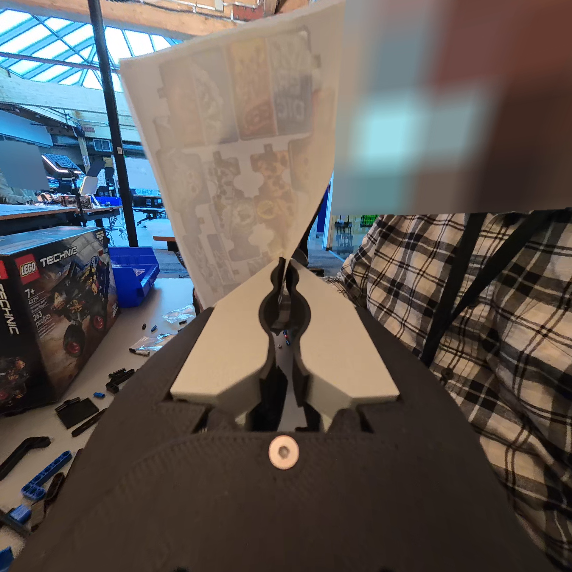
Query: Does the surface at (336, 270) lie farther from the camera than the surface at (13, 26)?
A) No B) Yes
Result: A
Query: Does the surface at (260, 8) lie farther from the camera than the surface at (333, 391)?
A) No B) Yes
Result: B
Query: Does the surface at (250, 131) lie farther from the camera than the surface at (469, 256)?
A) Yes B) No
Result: B
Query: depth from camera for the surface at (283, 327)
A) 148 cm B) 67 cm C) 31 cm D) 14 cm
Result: C
